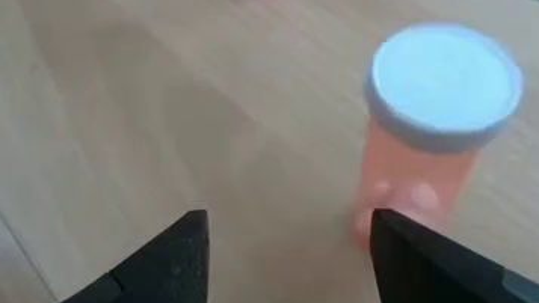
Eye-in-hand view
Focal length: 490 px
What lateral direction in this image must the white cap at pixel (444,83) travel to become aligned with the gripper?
Left
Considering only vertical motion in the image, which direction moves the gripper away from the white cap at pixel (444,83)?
Down
